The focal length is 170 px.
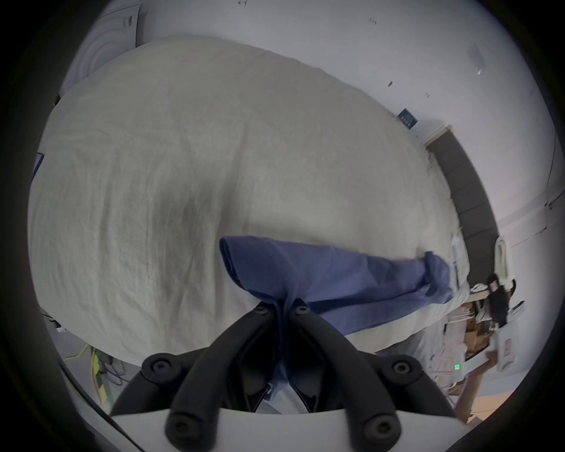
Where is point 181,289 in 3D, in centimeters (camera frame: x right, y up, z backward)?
(-11.2, -6.9, -15.3)

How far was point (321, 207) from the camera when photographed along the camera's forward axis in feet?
0.857

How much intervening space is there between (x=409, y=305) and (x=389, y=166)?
39.6 cm

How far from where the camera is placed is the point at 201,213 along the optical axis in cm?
18.7

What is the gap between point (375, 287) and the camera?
0.812 feet

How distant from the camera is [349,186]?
1.007ft

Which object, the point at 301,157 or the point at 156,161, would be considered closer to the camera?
the point at 156,161

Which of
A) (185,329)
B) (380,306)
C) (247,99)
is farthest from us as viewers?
(247,99)

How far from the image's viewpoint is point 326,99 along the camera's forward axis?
16.80 inches

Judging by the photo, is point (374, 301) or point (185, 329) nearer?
point (185, 329)

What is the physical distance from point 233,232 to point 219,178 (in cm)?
7.8

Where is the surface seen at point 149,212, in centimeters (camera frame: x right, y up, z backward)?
(-16.2, 1.7, -15.9)

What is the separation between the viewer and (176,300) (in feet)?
0.482

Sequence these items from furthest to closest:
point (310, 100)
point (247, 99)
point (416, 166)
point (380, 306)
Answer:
point (416, 166), point (310, 100), point (247, 99), point (380, 306)

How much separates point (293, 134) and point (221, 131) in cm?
13.6

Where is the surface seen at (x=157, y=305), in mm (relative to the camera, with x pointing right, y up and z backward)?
(-138, -87, -136)

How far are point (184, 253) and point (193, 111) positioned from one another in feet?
0.804

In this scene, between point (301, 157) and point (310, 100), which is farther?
point (310, 100)

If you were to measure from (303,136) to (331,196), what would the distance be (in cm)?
13.5

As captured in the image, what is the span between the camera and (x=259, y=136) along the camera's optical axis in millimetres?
257

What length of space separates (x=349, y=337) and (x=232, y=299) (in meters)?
0.193

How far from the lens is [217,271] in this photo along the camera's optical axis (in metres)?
0.175

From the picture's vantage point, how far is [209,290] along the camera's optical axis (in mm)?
165
